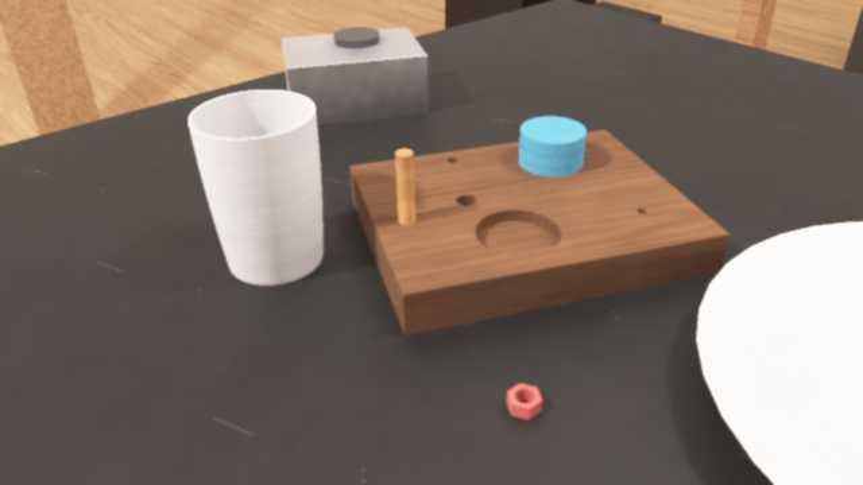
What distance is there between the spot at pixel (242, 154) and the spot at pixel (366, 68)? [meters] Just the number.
0.229
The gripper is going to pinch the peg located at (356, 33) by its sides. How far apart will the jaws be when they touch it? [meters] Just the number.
0.037
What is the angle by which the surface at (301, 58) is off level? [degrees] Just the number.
0
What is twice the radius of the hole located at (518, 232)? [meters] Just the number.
0.045
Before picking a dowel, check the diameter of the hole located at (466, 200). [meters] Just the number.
0.012
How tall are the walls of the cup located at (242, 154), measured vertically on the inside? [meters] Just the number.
0.082
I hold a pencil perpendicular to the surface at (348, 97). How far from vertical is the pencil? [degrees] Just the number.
90
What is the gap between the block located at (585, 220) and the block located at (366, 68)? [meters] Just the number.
0.120
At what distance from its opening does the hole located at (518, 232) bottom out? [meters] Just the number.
0.007
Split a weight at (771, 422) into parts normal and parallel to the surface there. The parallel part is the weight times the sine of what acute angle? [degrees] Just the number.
20
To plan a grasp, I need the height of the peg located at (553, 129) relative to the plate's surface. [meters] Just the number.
0.022
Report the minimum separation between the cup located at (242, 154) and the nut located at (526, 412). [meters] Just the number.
0.138
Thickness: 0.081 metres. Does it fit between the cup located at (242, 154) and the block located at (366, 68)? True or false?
true
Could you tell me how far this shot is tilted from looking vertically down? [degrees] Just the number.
57
